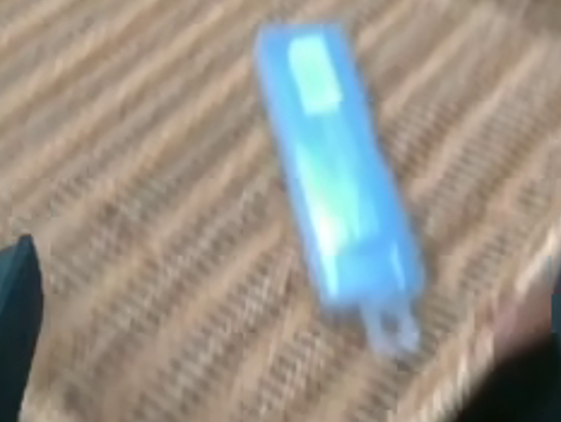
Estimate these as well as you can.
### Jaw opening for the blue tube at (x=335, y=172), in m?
0.036 meters

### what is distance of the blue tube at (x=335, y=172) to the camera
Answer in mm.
271 millimeters

